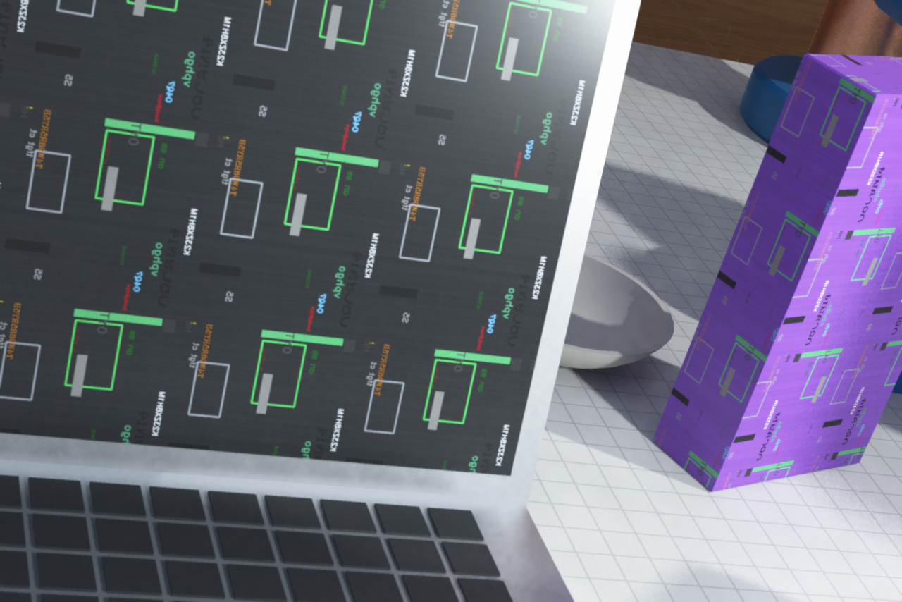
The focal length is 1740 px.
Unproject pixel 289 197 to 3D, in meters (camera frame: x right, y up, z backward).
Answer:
(-0.051, 0.033, -0.552)

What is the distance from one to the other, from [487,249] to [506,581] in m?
0.109

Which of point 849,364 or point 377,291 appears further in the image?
point 849,364

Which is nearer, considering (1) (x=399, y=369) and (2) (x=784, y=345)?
(1) (x=399, y=369)

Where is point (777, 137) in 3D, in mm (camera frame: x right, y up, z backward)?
(120, 60, -640)

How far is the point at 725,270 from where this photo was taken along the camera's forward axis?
664 mm

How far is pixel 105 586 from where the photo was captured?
0.504 m

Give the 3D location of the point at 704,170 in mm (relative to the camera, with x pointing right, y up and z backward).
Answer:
(147, 75, -1010)

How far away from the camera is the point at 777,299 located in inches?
25.39

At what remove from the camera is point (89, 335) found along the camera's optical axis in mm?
543

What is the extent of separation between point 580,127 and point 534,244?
42 millimetres

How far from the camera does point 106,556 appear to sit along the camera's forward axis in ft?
1.688

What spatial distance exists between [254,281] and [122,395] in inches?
2.17

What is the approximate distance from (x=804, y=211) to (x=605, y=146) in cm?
9.3

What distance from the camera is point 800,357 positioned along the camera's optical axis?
66.4 cm

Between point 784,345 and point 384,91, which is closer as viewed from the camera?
point 384,91

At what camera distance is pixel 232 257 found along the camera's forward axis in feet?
1.808

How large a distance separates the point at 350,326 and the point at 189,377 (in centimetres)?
5.5

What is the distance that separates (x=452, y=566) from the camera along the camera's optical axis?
1.840 ft

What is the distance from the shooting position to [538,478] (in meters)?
0.650

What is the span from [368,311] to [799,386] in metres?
0.194
